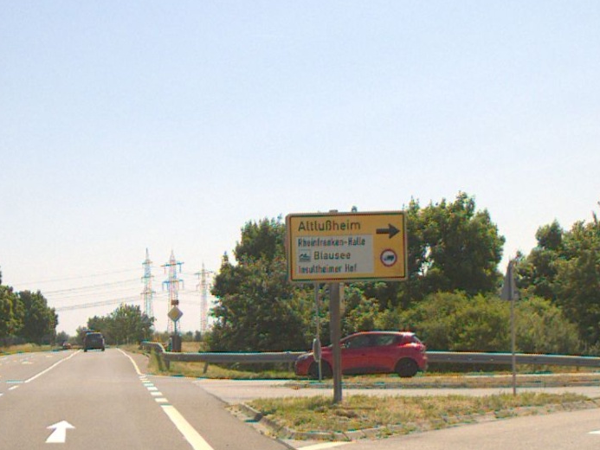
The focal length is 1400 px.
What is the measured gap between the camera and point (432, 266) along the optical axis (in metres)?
76.9

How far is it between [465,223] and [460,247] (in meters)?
1.25

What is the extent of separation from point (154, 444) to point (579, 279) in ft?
177

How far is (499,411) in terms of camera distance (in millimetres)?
25844

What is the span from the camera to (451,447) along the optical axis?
18921 mm

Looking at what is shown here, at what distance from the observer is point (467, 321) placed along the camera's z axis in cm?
6589

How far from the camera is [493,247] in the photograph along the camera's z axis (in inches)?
3141

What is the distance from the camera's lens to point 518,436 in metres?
21.1

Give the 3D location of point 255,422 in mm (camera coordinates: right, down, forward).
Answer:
(-751, 3247, 24008)

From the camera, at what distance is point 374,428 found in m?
21.7

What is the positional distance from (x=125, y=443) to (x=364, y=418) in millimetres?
4703

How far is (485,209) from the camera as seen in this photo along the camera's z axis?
267 ft

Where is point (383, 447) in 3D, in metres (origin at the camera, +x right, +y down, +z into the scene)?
(1.13, 2.88, 19.07)

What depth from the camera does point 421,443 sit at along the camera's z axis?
19677 mm

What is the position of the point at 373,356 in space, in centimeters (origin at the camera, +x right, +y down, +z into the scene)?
(222, 381, 4280)
